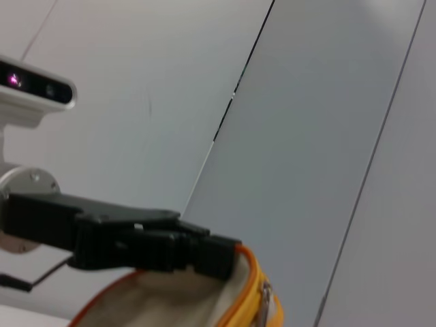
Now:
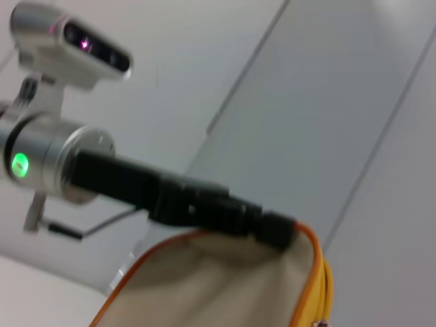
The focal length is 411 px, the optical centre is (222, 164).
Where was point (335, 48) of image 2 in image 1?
[330, 51]
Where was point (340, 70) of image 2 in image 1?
[337, 73]
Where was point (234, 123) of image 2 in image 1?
[239, 144]
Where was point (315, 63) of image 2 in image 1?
[312, 69]
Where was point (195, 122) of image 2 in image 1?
[201, 149]
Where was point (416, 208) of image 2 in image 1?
out of view
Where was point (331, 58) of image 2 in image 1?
[327, 63]
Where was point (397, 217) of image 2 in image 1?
[417, 220]
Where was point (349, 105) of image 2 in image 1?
[352, 107]
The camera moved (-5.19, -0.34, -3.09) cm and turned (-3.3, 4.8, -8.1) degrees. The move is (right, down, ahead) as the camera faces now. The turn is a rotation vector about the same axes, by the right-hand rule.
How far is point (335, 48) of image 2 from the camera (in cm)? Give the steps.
Same point in image 1: (330, 51)
Lens distortion: small
Without the rotation = (330, 51) rotated by (3.3, -4.8, 8.1) degrees = (312, 42)
Shift in x = 312 - 335 = -23 px
Pixels from centre = 312 - 222 = 90 px
Depth = (focal length · move right - pixels from centre · move ahead) / shift = (411 · (-5.19) - 90 · (-3.09)) / (-23) = (-2133.09 - (-278.1)) / (-23) = -1854.99 / (-23) = 80.7 cm
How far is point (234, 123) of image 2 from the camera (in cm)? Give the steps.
Same point in image 1: (239, 144)
Lens distortion: small
Without the rotation = (239, 144) rotated by (3.3, -4.8, 8.1) degrees = (209, 120)
Shift in x = 209 - 234 = -25 px
Pixels from centre = 209 - 222 = -13 px
Depth = (focal length · move right - pixels from centre · move ahead) / shift = (411 · (-5.19) - (-13) · (-3.09)) / (-25) = (-2133.09 - 40.17) / (-25) = -2173.26 / (-25) = 86.9 cm
